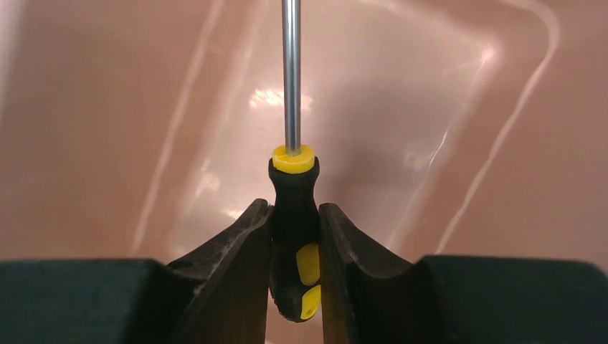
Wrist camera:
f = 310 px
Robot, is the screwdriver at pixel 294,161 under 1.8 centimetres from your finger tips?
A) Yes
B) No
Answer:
B) No
